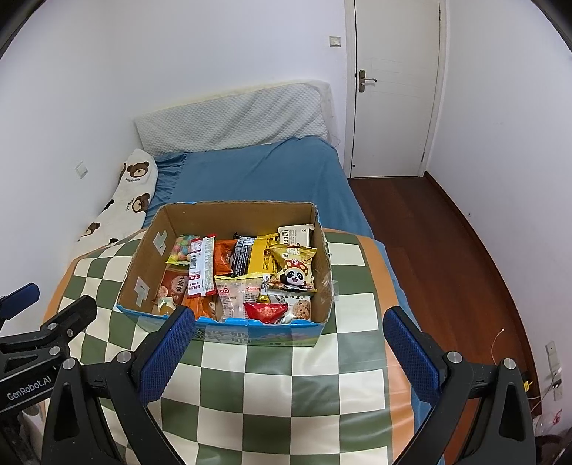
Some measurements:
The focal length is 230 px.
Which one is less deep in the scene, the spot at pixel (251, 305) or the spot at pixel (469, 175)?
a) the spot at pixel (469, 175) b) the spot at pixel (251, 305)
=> b)
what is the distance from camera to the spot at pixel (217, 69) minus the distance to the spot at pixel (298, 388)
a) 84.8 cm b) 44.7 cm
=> a)
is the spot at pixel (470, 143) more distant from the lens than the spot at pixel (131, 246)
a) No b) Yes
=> b)
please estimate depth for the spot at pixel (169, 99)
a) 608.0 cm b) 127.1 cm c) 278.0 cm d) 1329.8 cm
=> b)
